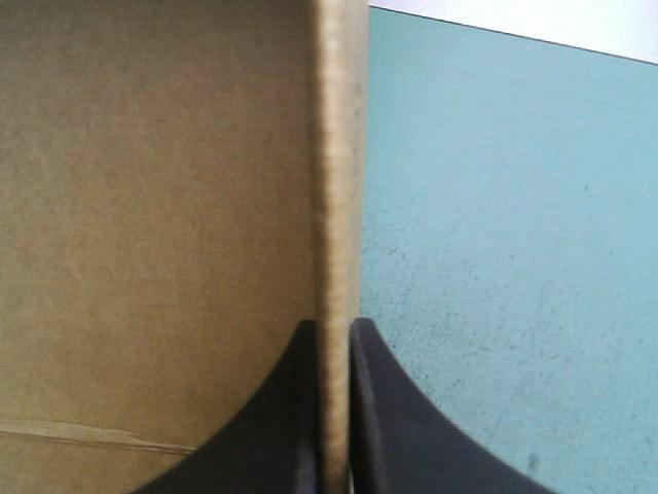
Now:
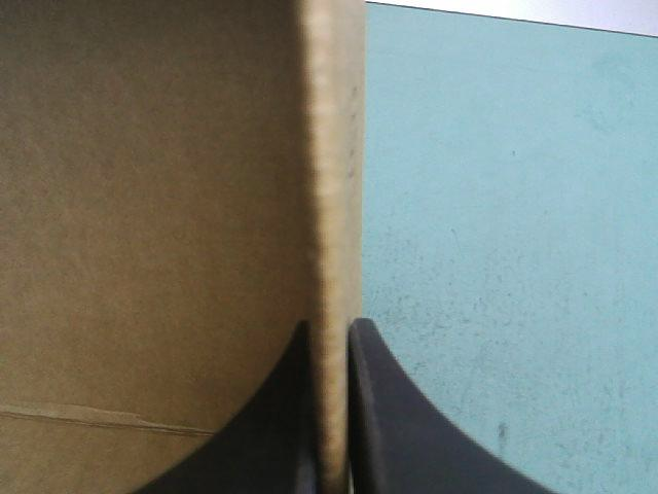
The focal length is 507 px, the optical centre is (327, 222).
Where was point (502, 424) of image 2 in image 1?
[533, 455]
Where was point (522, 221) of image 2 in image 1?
[585, 258]
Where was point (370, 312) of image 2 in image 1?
[417, 323]
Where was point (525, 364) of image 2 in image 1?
[567, 401]
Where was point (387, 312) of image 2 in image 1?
[433, 325]
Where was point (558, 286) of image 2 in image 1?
[614, 329]
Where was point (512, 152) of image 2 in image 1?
[585, 187]
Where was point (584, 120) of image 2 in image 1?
out of view
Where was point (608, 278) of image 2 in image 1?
out of view
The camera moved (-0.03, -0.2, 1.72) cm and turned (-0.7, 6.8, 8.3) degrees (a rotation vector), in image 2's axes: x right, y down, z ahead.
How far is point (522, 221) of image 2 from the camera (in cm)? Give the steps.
Match in image 1: (585, 258)
Lens distortion: small
Corrected for the turn = (585, 258) rotated by (0.7, -6.8, -8.3) degrees = (515, 219)
Shift in x = 515 - 522 = -7 px, too small to triangulate
Depth ≈ 40.6 cm
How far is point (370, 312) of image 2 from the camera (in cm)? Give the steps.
Match in image 1: (417, 323)
Lens distortion: small
Corrected for the turn = (417, 323) rotated by (0.7, -6.8, -8.3) degrees = (369, 306)
Shift in y = 306 - 312 = -6 px, too small to triangulate
Depth ≈ 37.8 cm
